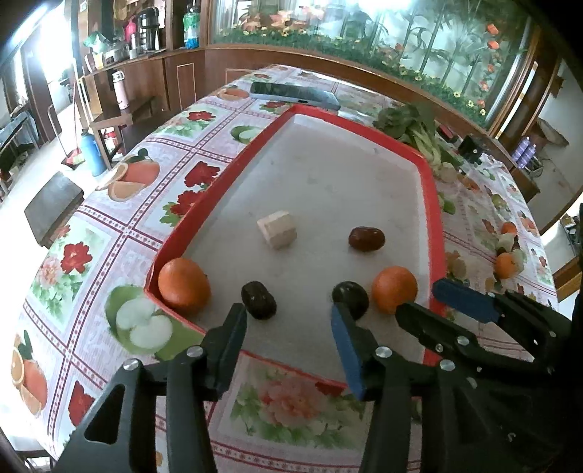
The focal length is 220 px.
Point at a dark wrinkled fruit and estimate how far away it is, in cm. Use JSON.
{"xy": [257, 298], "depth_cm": 13.7}
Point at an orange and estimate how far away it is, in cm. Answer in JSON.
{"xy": [184, 285], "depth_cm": 12.0}
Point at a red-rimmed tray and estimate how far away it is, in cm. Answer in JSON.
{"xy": [433, 204], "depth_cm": 20.7}
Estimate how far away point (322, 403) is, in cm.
12.4
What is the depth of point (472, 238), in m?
0.231
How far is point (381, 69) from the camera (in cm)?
81.2
